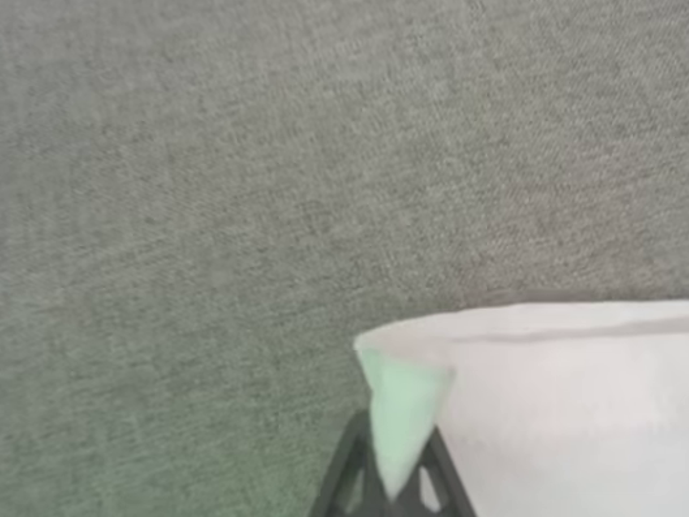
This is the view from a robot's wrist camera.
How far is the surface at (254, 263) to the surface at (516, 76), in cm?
7.3 cm.
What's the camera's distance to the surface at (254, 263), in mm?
135 mm.
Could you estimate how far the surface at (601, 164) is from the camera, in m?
0.141 m.
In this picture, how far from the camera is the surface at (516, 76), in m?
0.150 m.
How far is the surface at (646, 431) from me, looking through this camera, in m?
0.109 m.
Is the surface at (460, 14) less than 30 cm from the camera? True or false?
True.
